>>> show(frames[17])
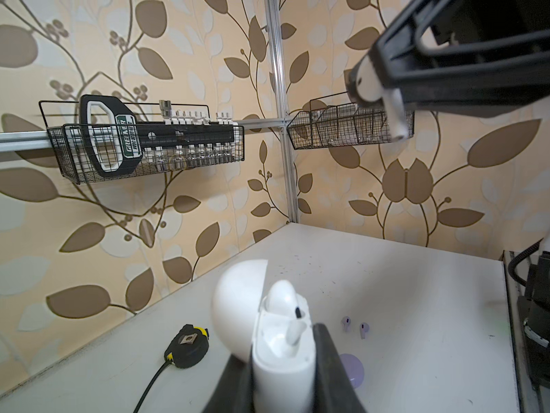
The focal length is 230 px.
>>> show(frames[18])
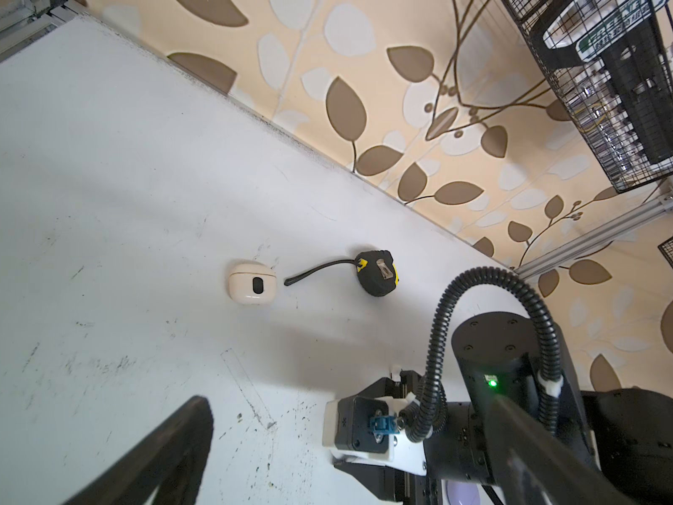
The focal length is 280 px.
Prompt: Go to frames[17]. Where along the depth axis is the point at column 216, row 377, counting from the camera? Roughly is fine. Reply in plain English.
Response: The scene depth at the point at column 216, row 377 is 40 centimetres.

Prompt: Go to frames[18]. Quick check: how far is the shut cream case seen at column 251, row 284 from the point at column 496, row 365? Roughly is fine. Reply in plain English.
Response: The Euclidean distance from the shut cream case seen at column 251, row 284 to the point at column 496, row 365 measures 25 centimetres.

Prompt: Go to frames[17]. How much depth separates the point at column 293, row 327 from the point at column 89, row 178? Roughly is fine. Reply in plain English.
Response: The point at column 89, row 178 is more remote from the camera than the point at column 293, row 327 by 35 centimetres.

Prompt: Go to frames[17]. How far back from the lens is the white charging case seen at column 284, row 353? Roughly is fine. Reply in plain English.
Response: The white charging case seen at column 284, row 353 has a depth from the camera of 7 centimetres.

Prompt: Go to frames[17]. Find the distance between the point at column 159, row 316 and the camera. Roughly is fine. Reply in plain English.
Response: The camera is separated from the point at column 159, row 316 by 58 centimetres.

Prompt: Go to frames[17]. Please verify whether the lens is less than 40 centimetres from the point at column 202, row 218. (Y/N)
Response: N.

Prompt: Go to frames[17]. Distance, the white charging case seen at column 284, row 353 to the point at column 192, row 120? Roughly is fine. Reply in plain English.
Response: Measured in 3D, the distance from the white charging case seen at column 284, row 353 to the point at column 192, row 120 is 54 centimetres.

